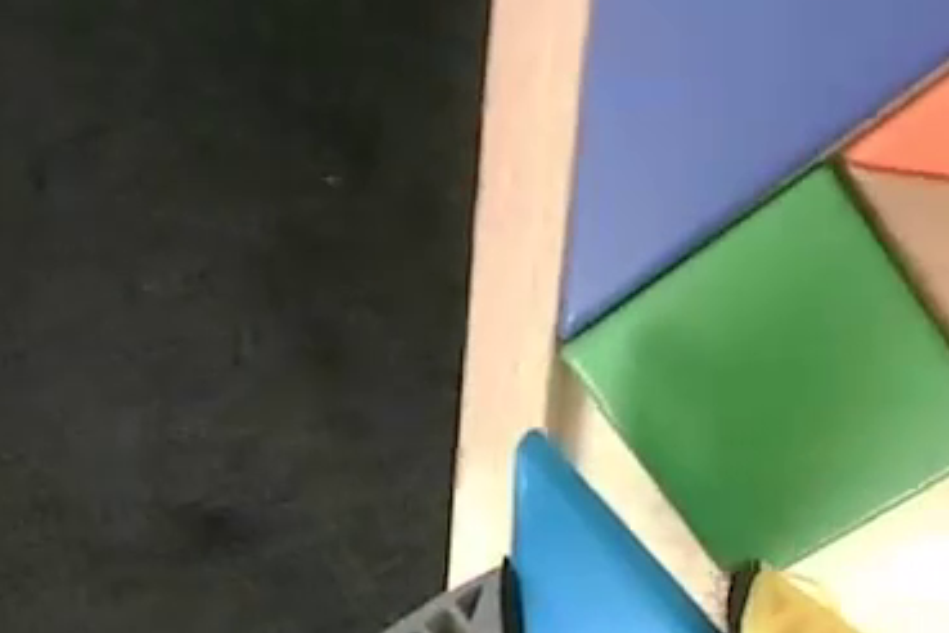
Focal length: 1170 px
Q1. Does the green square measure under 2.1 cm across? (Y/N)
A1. N

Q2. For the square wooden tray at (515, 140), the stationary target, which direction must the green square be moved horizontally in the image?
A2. left

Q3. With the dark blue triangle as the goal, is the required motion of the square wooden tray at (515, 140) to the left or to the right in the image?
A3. right

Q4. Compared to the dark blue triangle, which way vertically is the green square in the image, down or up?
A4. down

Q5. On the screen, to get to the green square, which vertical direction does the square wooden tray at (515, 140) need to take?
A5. down

